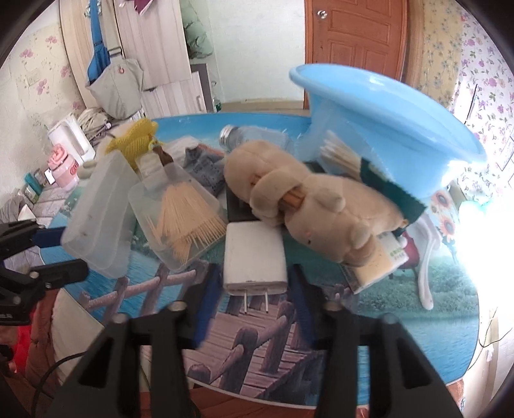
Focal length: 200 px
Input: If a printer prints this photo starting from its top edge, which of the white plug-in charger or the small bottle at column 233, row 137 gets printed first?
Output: The small bottle.
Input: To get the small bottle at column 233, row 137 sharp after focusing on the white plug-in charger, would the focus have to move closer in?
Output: No.
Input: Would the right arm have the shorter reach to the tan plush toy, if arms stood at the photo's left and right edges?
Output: Yes.
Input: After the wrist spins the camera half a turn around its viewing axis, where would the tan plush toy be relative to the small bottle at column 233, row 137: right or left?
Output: Left.
